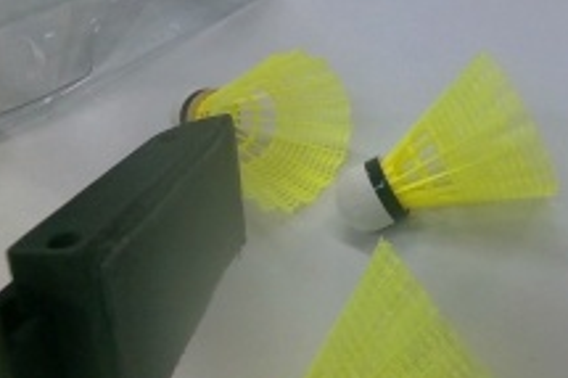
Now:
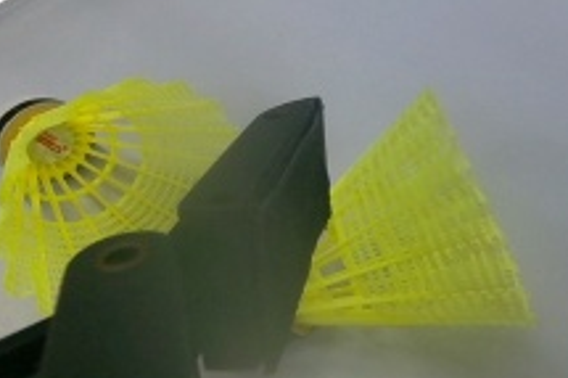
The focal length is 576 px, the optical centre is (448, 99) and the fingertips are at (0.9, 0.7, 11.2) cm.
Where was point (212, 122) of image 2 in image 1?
[334, 90]
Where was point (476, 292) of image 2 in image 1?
[522, 178]
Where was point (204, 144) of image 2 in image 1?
[326, 108]
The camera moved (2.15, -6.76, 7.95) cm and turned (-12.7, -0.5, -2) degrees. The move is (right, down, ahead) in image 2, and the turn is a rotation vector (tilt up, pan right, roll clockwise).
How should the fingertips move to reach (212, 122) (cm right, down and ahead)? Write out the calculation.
Same point in image 1: (334, 90)
Lens distortion: small
Corrected for the turn = (334, 90) rotated by (12.7, 0.5, 2) degrees = (339, -44)
Parallax in y = -44 − 122 = -166 px
Pixels from centre = -44 − 99 = -143 px
Depth = (focal length × move down − pixels from centre × move ahead) / parallax = (576 × (-6.76) − (-143) × 7.95) / (-166) = (-3893.76 − (-1136.85)) / (-166) = -2756.91 / (-166) = 16.6 cm
Right of the camera = (x − centre x) × depth / focal length = (212 − 448) × 16.6 / 576 = -6.8 cm
Down from the camera = (y − centre y) × depth / focal length = (122 − 99) × 16.6 / 576 = 0.7 cm
From the fingertips = (right, down, depth) − fingertips = (-6.8, 0.7, 16.6) − (0.9, 0.7, 11.2) = (-7.7, 0.0, 5.4) cm
If I closed now, would that point be between the fingertips? no
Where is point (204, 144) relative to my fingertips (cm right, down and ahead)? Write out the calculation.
Same point in image 1: (326, 108)
Lens distortion: small
Corrected for the turn = (326, 108) rotated by (12.7, 0.5, 2) degrees = (331, -26)
Parallax in y = -26 − 144 = -170 px
Pixels from centre = -26 − 99 = -125 px
Depth = (focal length × move down − pixels from centre × move ahead) / parallax = (576 × (-6.76) − (-125) × 7.95) / (-170) = (-3893.76 − (-993.75)) / (-170) = -2900.01 / (-170) = 17.1 cm
Right of the camera = (x − centre x) × depth / focal length = (204 − 448) × 17.1 / 576 = -7.2 cm
Down from the camera = (y − centre y) × depth / focal length = (144 − 99) × 17.1 / 576 = 1.3 cm
From the fingertips = (right, down, depth) − fingertips = (-7.2, 1.3, 17.1) − (0.9, 0.7, 11.2) = (-8.1, 0.6, 5.9) cm
If I closed now, would that point be between the fingertips? no
